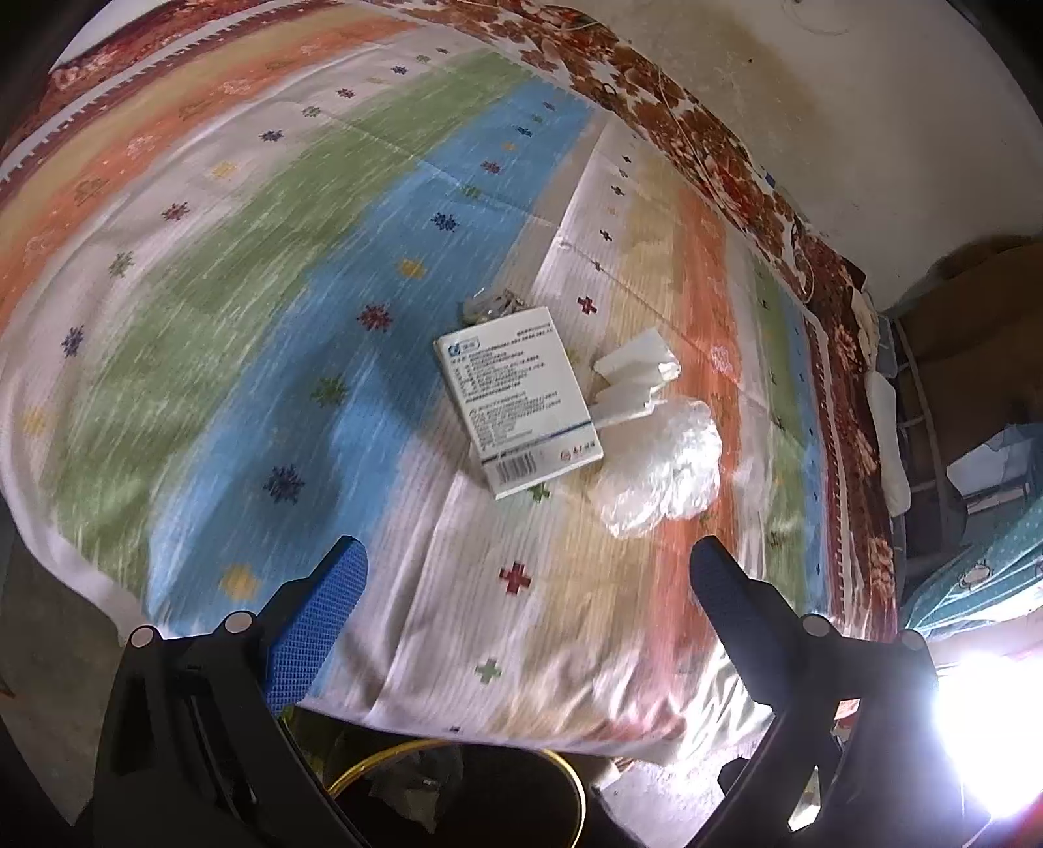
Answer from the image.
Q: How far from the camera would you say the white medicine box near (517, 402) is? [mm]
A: 231 mm
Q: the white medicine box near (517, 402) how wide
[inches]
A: 2.8 in
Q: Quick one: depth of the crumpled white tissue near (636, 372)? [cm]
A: 27.9 cm
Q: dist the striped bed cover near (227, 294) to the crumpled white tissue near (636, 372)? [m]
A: 0.285 m
